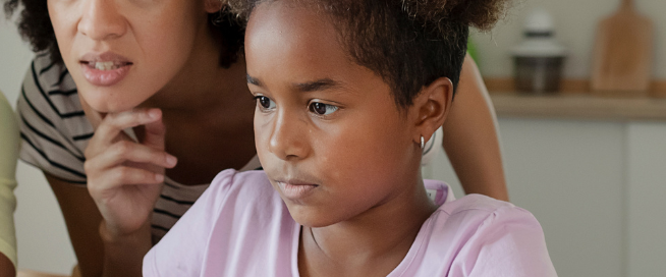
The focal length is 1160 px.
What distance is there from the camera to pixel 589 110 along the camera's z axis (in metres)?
2.79

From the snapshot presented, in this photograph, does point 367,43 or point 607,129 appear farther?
point 607,129

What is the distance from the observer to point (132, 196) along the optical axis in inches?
47.4

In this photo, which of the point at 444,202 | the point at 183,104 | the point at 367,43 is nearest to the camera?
the point at 367,43

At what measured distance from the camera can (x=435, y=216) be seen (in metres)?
0.97

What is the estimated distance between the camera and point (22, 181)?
2.32 m

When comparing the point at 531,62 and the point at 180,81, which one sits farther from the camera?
the point at 531,62

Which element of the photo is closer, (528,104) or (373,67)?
(373,67)

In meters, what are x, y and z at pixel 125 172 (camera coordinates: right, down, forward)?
(-0.21, 0.03, 1.16)

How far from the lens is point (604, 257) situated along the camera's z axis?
2.86 meters

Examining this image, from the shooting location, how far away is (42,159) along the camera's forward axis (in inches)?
53.2

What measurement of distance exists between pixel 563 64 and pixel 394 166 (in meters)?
2.51

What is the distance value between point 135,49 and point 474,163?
563mm

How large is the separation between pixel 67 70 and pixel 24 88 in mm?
98

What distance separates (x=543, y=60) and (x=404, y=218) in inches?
91.3

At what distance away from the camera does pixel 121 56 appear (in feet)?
3.42

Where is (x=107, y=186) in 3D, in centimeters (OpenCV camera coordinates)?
(-23, 5, 117)

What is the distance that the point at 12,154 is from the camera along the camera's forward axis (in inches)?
50.9

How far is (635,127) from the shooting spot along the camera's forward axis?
9.10 feet

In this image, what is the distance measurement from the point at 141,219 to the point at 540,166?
1.81m

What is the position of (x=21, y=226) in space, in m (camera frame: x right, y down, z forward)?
(-0.63, 0.18, 2.32)

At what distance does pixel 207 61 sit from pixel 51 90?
0.73 feet

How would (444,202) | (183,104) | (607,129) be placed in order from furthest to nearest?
(607,129)
(183,104)
(444,202)
